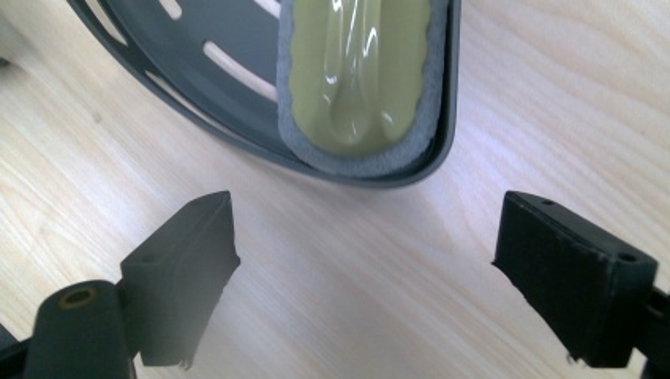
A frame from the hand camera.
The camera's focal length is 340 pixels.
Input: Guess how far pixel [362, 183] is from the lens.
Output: approximately 16.7 centimetres
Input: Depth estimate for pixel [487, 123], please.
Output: approximately 18.4 centimetres
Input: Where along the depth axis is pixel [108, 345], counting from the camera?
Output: approximately 5.1 centimetres
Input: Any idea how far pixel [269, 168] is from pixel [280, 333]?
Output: approximately 10.0 centimetres
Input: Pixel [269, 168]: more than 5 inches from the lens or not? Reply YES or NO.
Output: YES
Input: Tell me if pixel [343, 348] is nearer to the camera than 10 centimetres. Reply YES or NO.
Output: NO
